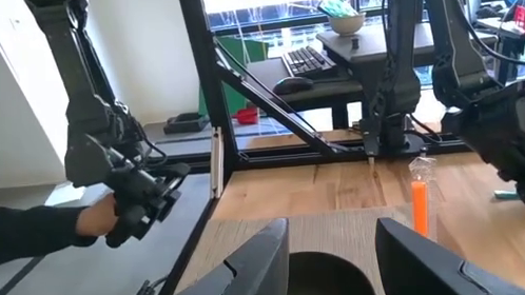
Operator: If the orange utensil at x=419, y=205 were pushed farther away from the gripper in the camera view, which side of the gripper would it end up on, right or left?
Robot: right
Operator: Which way should the camera turn, right or left, for the orange utensil at x=419, y=205 to still be visible after whatever is at the centre of the current view has left the frame?
Robot: right
